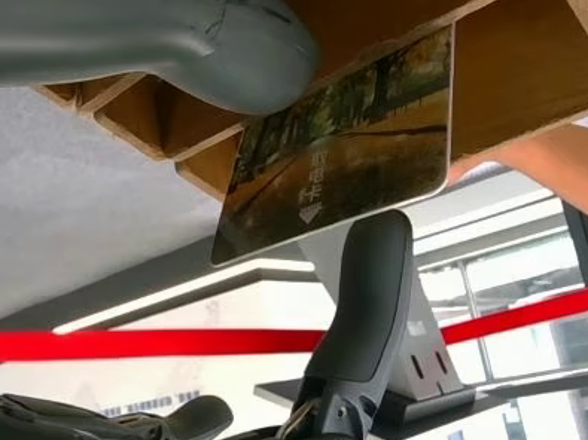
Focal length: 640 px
(1) Tell me how far into the scene the picture-printed card at column 343, row 147 sits, measured from the camera. (in millimetres)
Solution: 122 mm.
(2) Estimate the camera's range to the surface at column 292, row 121. (in millimetres)
Solution: 138 mm.
(3) In this picture, how far from the camera is the surface at column 106, row 116 (millimetres)?
Solution: 150 mm.
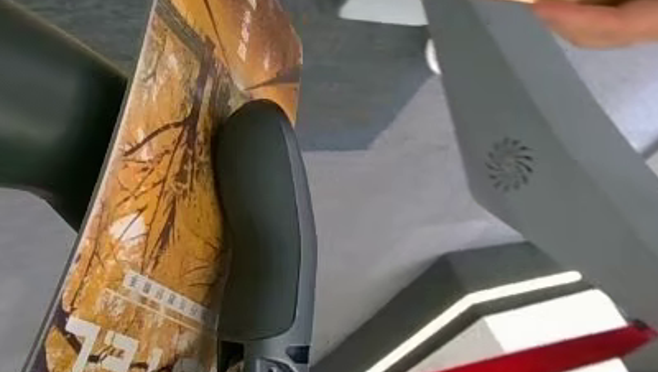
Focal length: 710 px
(4) Tell me how far into the scene the surface at column 374, row 361 sits, measured from the camera. (in millimetres)
Solution: 3156 mm.
(5) Estimate the camera's range to the surface at column 436, row 285. (in millimetres)
Solution: 2934 mm.
(6) In this picture, how far from the camera is the surface at column 387, row 181 (millimetres)?
Solution: 2214 mm.
